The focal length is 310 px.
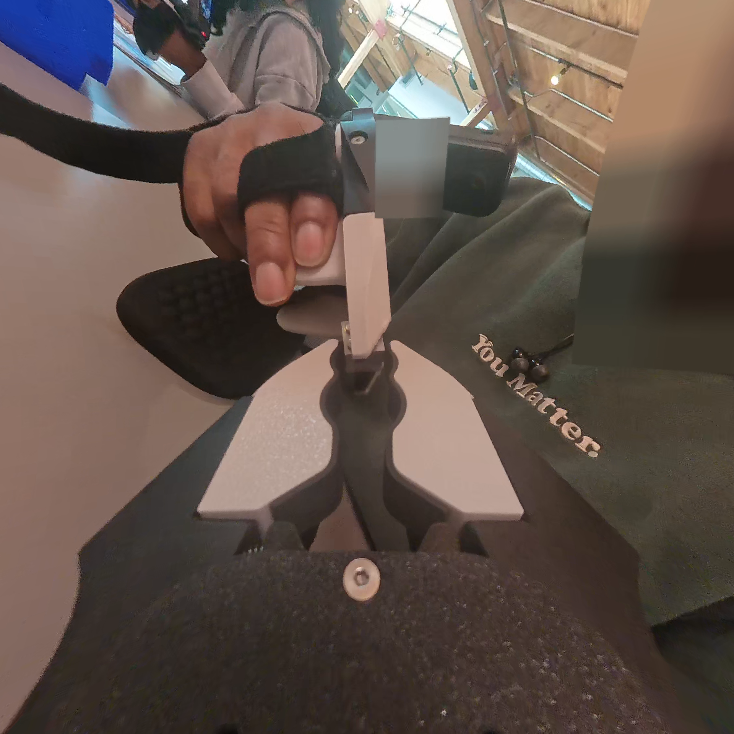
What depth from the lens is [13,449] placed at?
0.14 meters

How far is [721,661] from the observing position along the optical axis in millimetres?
179

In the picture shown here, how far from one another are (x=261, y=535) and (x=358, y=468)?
21.6 cm

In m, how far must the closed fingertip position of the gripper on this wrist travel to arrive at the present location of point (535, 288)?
0.22

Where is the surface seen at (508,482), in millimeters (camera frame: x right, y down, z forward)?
(32, 26, 69)

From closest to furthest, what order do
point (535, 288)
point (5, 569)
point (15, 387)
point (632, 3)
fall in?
point (5, 569)
point (15, 387)
point (535, 288)
point (632, 3)

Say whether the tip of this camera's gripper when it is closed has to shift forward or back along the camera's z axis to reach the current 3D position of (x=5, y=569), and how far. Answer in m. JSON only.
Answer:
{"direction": "back", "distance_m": 0.026}

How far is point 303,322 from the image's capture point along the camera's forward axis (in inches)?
6.39

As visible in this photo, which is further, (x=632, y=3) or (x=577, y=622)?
(x=632, y=3)

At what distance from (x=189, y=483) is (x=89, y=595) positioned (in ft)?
0.07

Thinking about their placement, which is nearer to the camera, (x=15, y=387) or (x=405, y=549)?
(x=15, y=387)

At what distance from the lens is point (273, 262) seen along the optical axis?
118 millimetres

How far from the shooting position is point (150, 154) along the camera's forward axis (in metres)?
0.14

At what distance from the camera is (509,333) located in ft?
0.92

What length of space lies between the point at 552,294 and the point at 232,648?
31.4 cm

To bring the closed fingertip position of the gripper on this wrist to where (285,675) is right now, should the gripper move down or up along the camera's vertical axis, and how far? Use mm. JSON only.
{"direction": "down", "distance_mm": 49}

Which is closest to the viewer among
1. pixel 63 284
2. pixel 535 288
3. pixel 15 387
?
pixel 15 387

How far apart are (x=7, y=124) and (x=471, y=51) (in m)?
5.95

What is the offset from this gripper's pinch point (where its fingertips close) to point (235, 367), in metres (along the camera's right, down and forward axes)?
(-0.102, 0.010, 0.098)

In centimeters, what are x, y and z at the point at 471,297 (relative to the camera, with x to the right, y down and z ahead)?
(10.5, -7.0, 31.0)

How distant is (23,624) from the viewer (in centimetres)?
11.3

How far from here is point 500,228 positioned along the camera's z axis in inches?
12.41

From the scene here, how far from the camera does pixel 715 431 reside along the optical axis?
199mm

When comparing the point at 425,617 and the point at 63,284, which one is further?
the point at 63,284

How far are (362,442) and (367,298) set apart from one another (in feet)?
0.63

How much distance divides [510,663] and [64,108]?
21.00 inches

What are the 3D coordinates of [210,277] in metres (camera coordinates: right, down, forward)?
(-0.147, -0.084, 0.288)
